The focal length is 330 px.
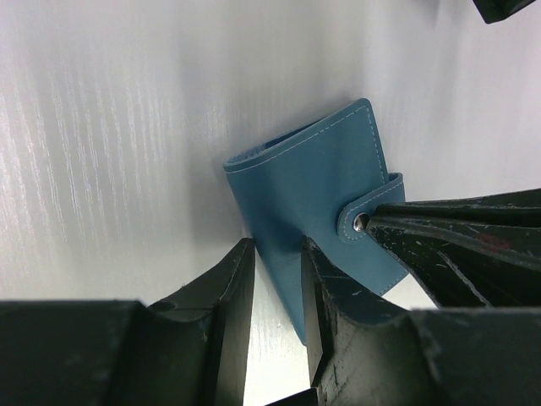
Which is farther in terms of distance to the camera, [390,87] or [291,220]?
[390,87]

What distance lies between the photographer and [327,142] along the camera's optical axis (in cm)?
14.4

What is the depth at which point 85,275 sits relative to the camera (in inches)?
5.05

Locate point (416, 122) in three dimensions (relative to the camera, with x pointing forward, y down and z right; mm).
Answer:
(181, -45, 78)

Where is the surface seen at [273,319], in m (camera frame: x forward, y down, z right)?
(0.174, 0.061, -0.001)

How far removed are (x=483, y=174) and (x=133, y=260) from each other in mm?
219

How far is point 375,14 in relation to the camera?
0.154 m

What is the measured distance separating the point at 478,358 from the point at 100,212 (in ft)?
0.420

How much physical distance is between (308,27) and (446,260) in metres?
0.112

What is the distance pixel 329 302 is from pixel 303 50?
0.111 m

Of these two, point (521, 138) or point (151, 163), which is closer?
point (151, 163)

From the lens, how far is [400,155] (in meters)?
0.182

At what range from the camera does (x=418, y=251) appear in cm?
13.6

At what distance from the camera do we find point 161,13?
4.60 inches

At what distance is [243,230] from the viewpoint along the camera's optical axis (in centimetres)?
15.3

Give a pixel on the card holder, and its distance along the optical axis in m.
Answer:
[313,187], 0.145 m

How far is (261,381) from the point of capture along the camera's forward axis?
182mm

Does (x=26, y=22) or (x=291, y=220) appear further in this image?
(x=291, y=220)
